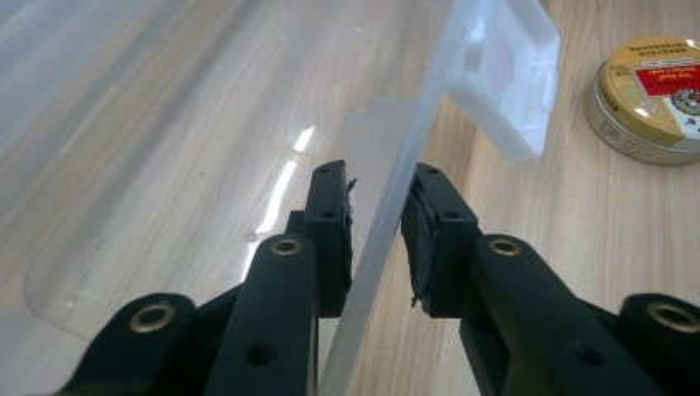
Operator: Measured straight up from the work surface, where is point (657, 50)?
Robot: 2.3 cm
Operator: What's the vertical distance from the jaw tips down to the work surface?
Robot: 6.8 cm
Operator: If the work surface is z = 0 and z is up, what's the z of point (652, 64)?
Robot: 2.4 cm
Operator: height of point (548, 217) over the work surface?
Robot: 0.0 cm
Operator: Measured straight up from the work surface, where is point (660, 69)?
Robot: 2.3 cm
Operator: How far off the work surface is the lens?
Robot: 16.9 cm
